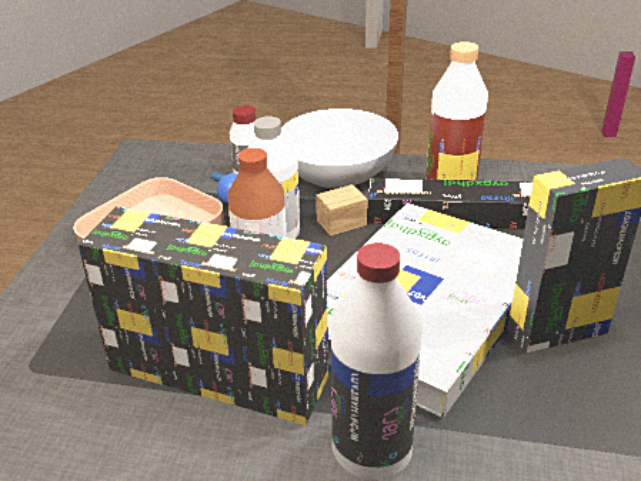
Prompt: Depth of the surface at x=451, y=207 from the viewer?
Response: approx. 35 inches

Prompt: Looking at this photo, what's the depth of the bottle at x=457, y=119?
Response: approx. 35 inches

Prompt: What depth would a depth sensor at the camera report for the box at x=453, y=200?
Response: approx. 35 inches

